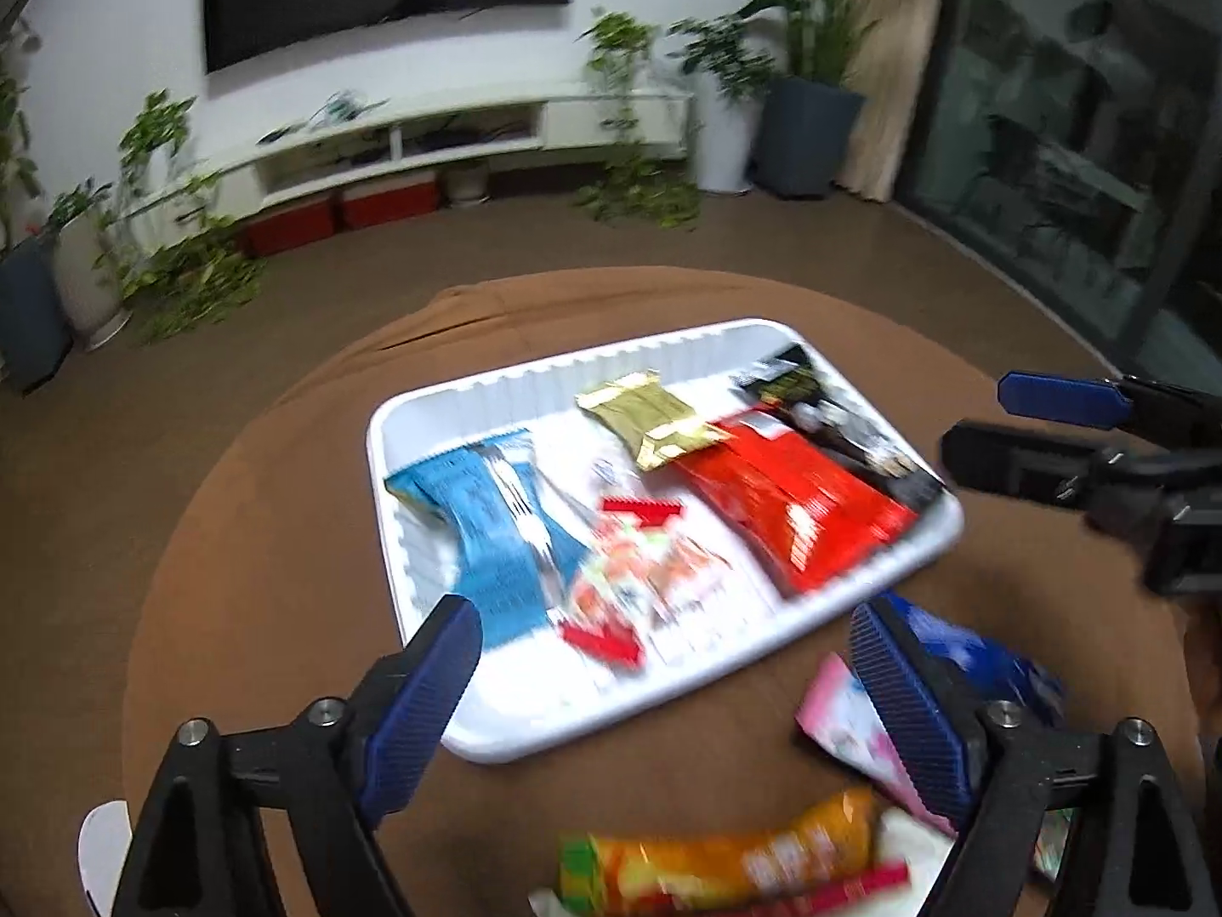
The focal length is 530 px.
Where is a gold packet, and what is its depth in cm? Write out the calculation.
Pixel: (651, 419)
Opposite edges: (622, 443), (674, 393)
Apparent size = √((674 − 622)² + (443 − 393)²) = 72 px
Physical size ≈ 4.1 cm
Depth = focal length × physical size / apparent size = 530 × 4.1 / 72 = 30.2 cm
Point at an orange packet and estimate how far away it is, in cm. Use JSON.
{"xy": [724, 857], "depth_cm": 14.4}
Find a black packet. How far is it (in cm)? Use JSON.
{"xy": [830, 419], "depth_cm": 28.7}
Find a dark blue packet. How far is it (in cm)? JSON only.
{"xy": [979, 657], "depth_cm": 19.6}
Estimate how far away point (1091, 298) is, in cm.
172.9
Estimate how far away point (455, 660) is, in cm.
9.5
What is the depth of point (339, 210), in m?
1.47
